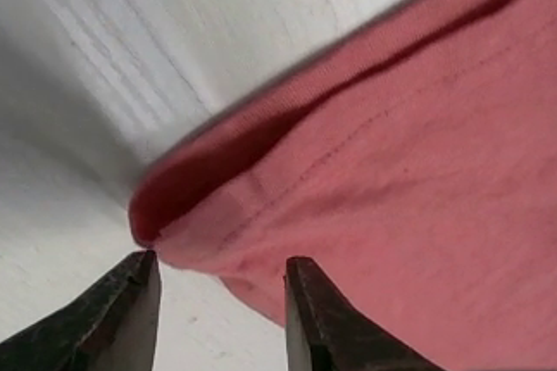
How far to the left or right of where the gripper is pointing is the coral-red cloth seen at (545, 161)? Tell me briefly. Something like 9.5 centimetres to the right.
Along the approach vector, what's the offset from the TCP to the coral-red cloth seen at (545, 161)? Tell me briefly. The coral-red cloth seen at (545, 161) is 5.3 centimetres ahead.
